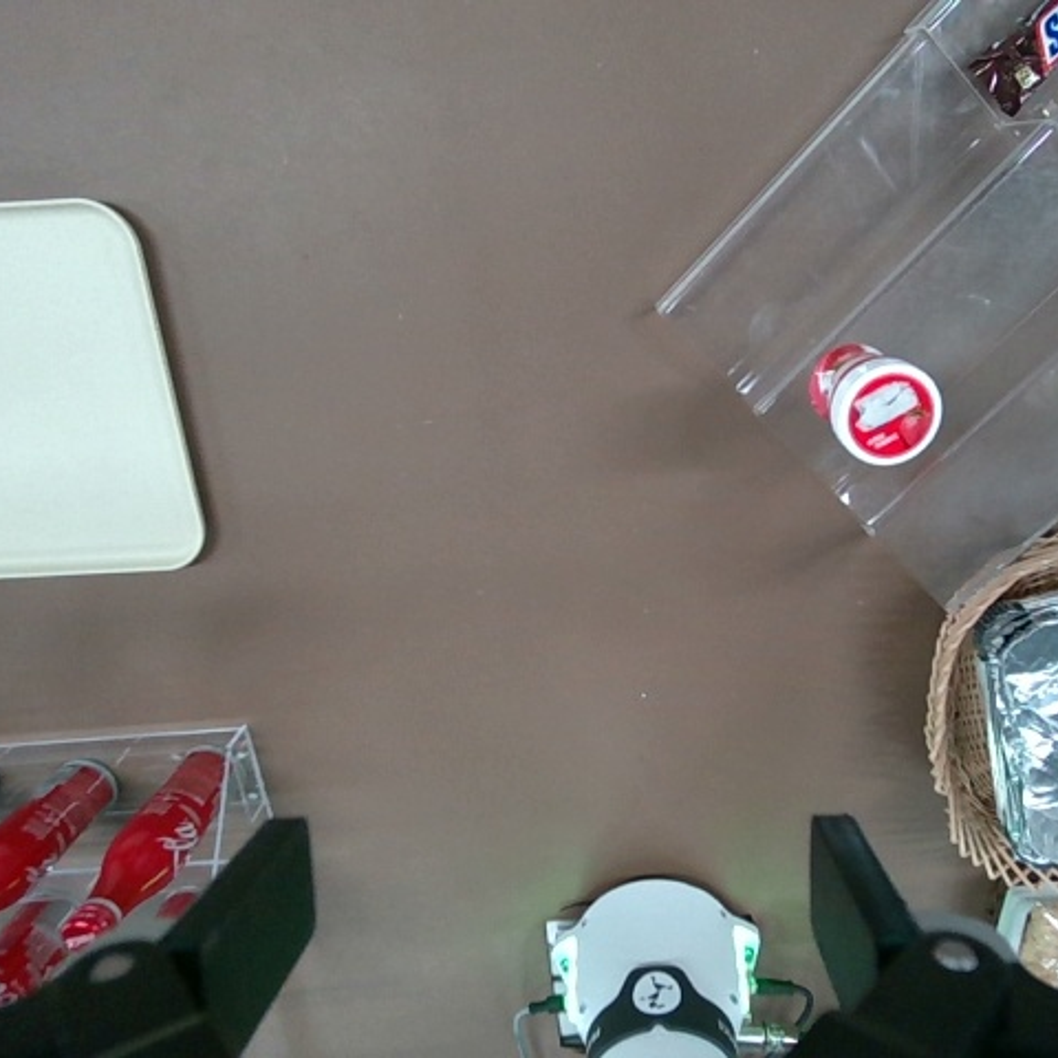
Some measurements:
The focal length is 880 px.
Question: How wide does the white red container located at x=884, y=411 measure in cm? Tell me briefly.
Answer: About 5.0 centimeters across.

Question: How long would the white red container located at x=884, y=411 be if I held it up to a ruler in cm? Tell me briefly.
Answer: About 7.3 centimeters.

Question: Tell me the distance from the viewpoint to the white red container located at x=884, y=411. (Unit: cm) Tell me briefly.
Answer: I'd say 43.1 centimeters.

